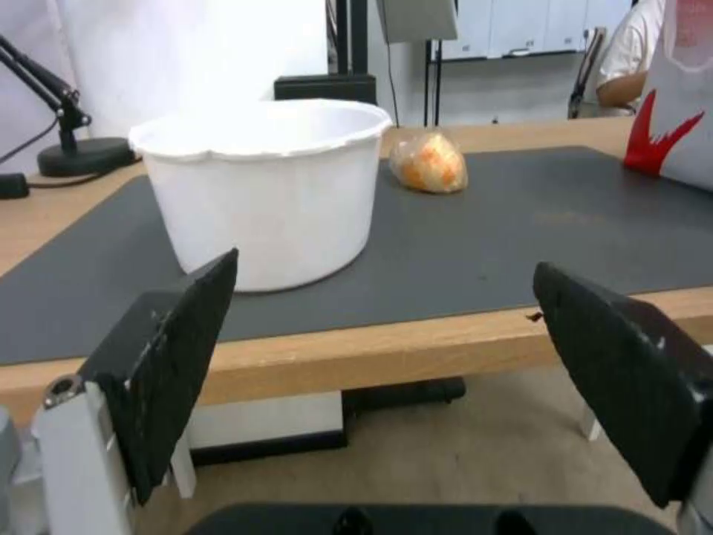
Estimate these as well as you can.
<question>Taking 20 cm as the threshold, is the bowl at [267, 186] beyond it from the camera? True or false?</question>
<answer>true</answer>
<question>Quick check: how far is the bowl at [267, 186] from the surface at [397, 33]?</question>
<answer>around 195 cm</answer>
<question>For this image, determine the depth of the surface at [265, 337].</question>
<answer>around 27 cm</answer>
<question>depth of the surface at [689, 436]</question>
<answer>around 7 cm</answer>
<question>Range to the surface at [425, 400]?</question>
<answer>around 129 cm</answer>
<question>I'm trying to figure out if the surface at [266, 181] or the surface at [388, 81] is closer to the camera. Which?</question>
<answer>the surface at [266, 181]</answer>
